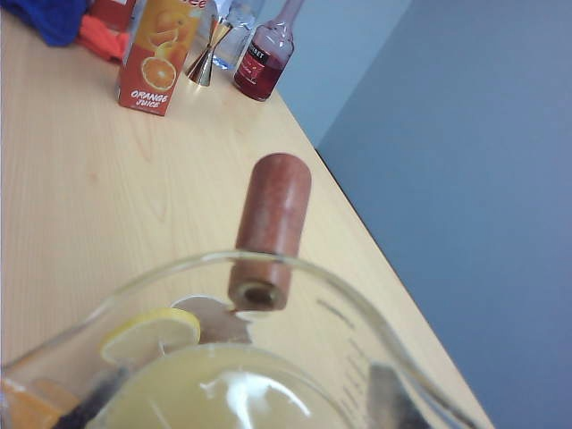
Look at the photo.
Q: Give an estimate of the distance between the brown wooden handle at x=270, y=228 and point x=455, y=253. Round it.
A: About 5 feet, straight-line.
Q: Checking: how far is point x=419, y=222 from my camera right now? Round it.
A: Looks like 6 feet.
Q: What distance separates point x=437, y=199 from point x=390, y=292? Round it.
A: Just about 4 feet.
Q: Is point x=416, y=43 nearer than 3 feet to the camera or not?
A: no
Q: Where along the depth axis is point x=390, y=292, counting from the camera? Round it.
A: Roughly 2 feet.
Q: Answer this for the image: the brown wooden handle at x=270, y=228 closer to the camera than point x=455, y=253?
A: yes
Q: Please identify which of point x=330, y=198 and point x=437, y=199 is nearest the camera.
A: Point x=330, y=198 is in front.
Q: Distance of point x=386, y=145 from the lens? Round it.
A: I'd estimate 7 feet.
